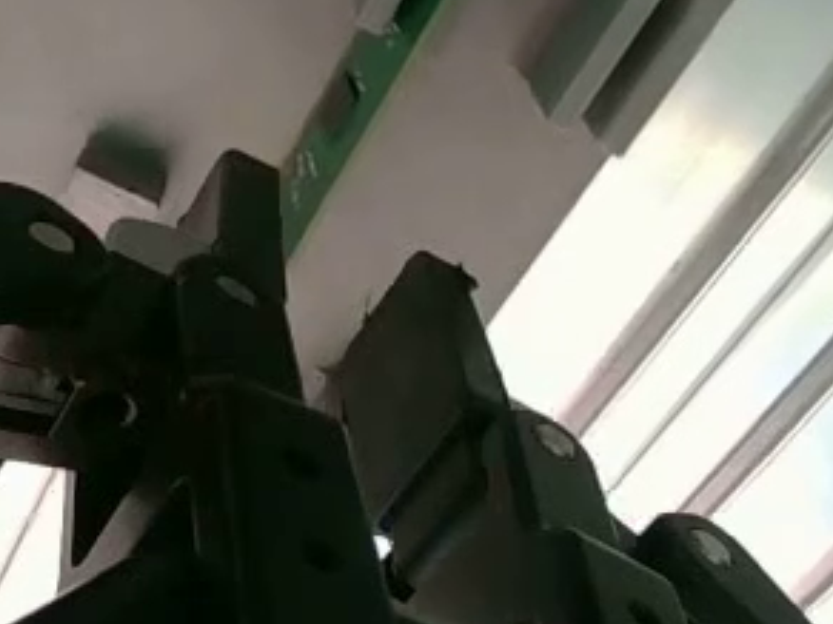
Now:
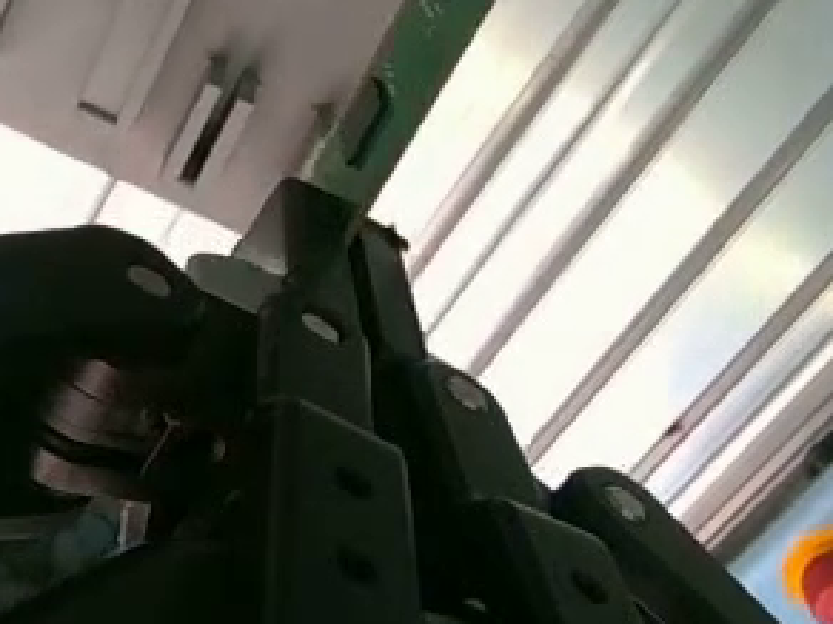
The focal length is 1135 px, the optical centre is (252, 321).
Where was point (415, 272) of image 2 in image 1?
hidden
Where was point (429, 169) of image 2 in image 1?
hidden
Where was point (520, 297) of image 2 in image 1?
hidden
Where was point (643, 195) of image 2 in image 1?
[806, 441]
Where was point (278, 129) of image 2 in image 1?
hidden
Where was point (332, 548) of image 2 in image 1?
on the gripper
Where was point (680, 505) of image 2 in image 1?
out of view
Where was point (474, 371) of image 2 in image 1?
out of view
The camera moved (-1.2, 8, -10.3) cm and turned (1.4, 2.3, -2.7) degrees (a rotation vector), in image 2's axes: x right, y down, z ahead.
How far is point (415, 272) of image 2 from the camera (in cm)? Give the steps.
In image 1: hidden, so can't triangulate
Depth by eye ~ 38.1 cm
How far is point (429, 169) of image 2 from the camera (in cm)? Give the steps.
In image 1: hidden, so can't triangulate
Depth by eye ~ 36.1 cm
